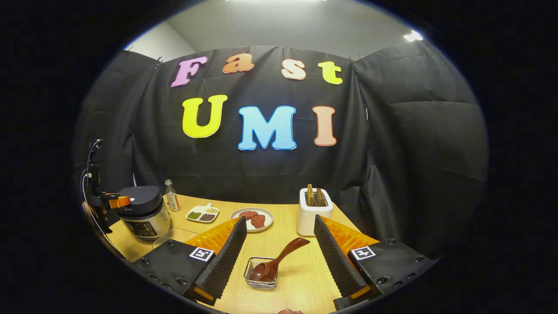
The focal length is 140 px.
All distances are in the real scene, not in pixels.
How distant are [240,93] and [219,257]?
0.98 metres

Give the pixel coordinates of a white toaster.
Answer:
(314, 213)

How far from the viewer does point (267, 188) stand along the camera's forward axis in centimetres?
91.3

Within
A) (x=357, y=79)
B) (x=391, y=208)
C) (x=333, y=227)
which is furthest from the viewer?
(x=357, y=79)

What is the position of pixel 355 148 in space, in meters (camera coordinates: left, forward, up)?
(-0.559, 0.931, 0.100)

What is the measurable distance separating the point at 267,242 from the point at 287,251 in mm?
261

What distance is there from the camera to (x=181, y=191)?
821 millimetres

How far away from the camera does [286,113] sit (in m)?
0.87

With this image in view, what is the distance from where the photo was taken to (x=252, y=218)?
1.970ft

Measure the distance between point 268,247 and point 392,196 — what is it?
78.1cm

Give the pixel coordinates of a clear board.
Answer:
[174,237]

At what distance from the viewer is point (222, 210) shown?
0.67 meters

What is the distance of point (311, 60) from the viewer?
85.8 centimetres

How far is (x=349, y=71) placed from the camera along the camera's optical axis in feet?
2.97

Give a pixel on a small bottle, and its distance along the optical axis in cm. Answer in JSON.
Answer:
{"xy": [172, 196], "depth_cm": 53.8}

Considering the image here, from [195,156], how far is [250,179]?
16.19 inches

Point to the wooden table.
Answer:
(308, 267)

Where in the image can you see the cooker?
(141,212)

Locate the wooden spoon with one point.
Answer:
(294, 246)

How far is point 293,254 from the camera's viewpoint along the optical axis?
1.213 feet

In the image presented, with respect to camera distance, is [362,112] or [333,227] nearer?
[333,227]

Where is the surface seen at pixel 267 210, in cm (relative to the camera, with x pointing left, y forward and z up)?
(6.8, 70.5, -30.8)

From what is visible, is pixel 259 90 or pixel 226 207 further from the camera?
pixel 259 90
